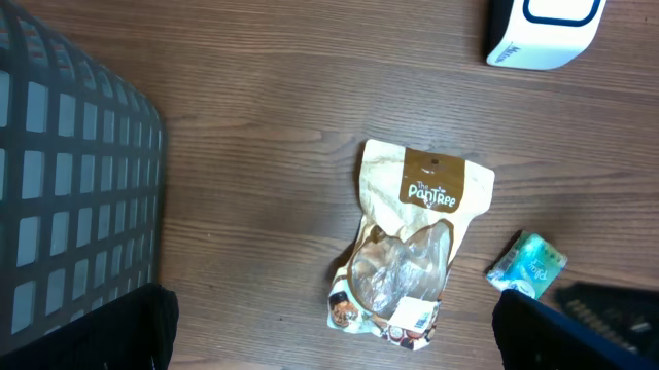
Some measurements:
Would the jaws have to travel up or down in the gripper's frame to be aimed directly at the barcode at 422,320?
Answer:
Down
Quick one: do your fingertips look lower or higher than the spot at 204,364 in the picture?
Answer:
Higher
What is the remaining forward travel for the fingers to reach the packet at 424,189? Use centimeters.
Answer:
24.5cm
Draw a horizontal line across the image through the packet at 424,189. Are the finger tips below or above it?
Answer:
Below
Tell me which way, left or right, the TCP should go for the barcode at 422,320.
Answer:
Right
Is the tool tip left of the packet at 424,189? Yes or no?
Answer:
Yes
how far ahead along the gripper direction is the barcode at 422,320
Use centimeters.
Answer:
19.8cm
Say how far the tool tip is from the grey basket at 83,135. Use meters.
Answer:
0.221m
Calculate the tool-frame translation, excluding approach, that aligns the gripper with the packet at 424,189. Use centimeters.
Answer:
9.8cm right, then 8.7cm down
